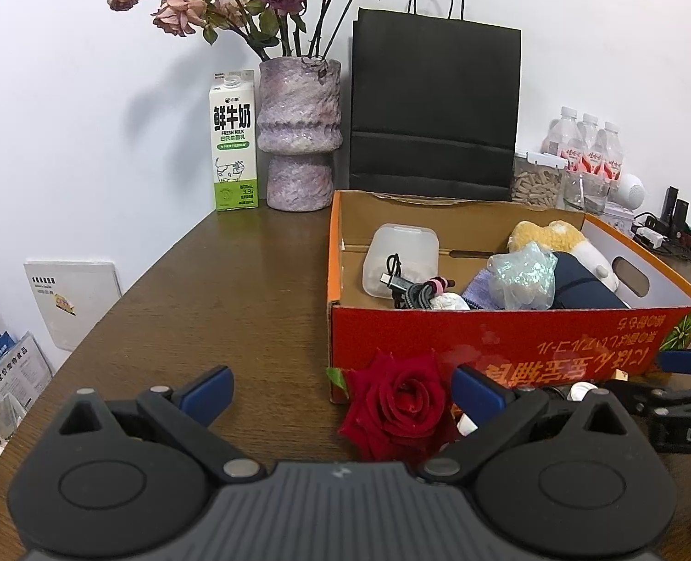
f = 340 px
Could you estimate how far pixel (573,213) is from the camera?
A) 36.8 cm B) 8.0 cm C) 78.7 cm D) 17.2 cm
A
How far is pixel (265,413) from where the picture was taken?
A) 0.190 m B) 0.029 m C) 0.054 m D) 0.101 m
A
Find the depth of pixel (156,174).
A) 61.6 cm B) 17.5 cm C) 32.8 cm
A
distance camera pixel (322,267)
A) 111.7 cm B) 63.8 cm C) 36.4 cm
C
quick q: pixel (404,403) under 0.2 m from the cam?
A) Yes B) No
A
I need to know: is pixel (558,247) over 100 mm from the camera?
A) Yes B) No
A
